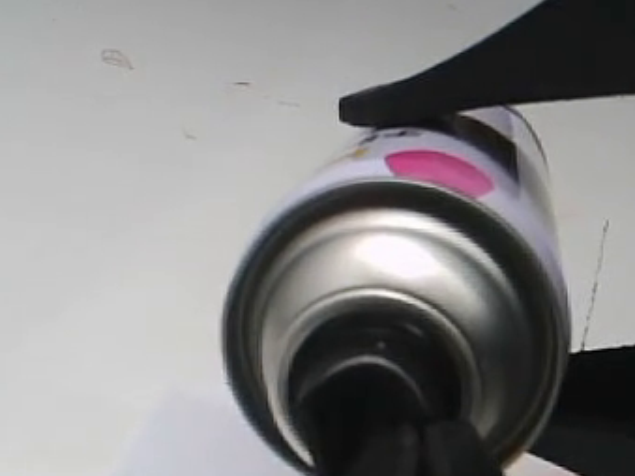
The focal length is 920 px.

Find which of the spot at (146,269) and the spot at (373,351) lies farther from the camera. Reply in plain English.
The spot at (146,269) is further.
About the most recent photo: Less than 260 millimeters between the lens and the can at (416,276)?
yep
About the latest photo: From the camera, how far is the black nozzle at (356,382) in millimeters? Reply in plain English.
Maybe 133 millimeters.
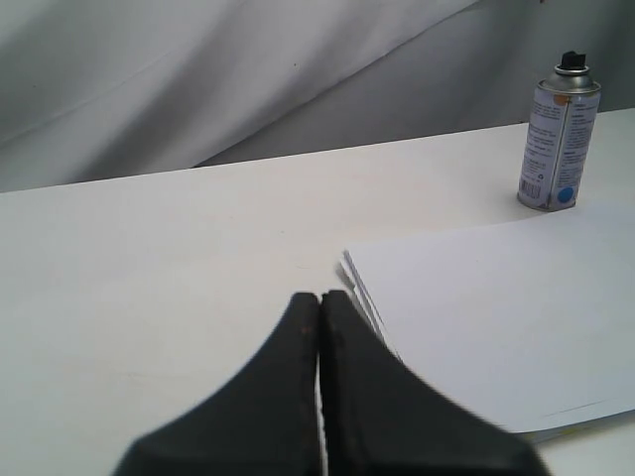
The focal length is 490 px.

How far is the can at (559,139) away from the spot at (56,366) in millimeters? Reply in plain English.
Straight line: 498 millimeters.
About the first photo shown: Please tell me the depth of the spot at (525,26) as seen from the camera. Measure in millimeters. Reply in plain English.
About 173 millimeters from the camera.
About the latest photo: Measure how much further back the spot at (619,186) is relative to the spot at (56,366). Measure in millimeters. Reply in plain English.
Roughly 192 millimeters farther from the camera.
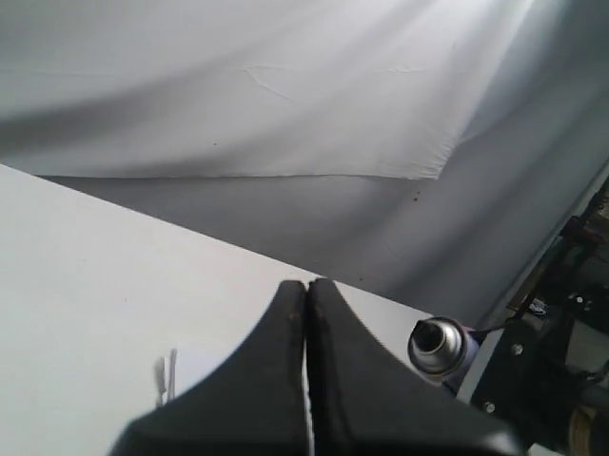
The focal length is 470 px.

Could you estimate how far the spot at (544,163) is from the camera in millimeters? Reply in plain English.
About 1298 millimeters.
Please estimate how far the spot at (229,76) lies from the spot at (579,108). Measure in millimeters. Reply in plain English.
I'd say 909 millimeters.
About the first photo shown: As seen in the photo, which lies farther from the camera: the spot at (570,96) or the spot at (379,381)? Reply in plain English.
The spot at (570,96) sits farther back.
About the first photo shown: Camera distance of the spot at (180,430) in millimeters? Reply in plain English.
330 millimeters, roughly.
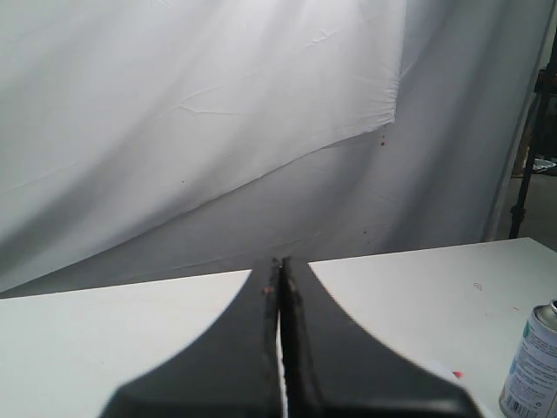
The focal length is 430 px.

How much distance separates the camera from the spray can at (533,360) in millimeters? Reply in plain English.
445 millimeters, roughly.
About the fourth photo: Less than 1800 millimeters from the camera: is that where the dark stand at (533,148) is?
yep
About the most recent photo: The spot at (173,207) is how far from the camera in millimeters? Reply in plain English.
It's 1012 millimeters away.
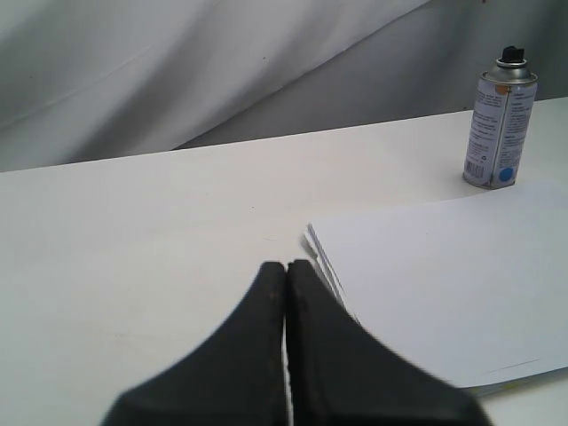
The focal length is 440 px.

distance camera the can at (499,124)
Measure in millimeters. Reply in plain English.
Looks like 496 millimeters.
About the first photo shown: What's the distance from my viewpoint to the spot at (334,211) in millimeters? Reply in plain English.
Estimated at 155 millimeters.
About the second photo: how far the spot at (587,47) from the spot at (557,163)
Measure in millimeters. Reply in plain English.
roughly 857 millimeters
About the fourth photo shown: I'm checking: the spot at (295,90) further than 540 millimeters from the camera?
yep
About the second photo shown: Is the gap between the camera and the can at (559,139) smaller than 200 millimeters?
nope
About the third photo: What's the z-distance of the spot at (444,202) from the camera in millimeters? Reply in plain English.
Depth: 1312 millimeters.
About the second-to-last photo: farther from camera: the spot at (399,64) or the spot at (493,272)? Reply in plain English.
The spot at (399,64), I'd say.
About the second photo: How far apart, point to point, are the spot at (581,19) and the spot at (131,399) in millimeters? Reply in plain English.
Just about 1241 millimeters.
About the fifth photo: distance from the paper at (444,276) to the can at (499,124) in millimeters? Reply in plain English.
Roughly 204 millimeters in a straight line.
